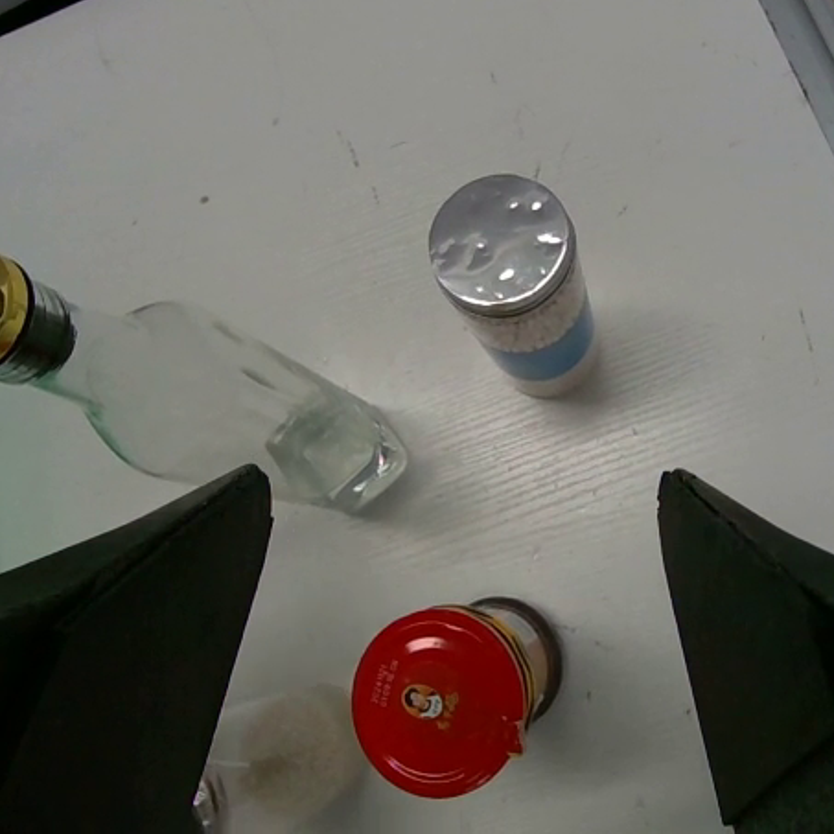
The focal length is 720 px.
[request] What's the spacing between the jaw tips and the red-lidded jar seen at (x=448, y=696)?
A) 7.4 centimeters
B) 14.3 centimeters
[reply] B
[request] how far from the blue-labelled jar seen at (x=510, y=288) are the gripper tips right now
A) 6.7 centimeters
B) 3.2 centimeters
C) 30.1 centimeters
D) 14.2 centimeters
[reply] D
